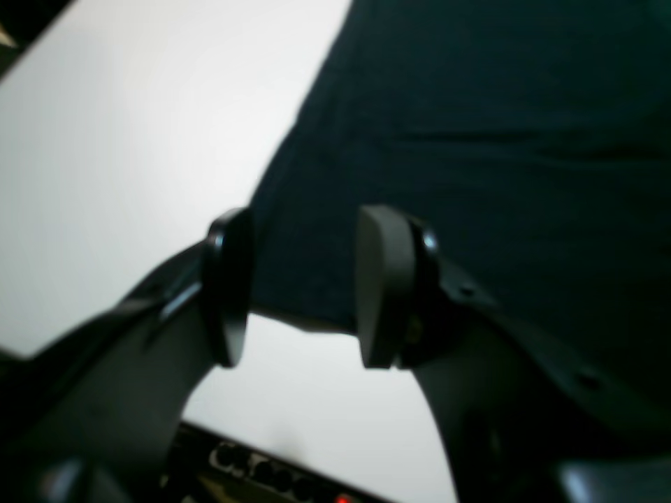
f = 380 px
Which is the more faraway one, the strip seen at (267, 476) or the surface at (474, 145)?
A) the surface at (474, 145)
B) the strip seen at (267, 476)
A
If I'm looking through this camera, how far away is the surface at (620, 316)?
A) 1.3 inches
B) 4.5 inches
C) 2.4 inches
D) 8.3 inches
D
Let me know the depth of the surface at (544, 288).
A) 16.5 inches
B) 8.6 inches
B
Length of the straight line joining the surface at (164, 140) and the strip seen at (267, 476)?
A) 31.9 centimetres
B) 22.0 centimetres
B
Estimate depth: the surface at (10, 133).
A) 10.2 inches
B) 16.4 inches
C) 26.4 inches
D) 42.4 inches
A
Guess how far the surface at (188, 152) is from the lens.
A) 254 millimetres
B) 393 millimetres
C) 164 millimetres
A
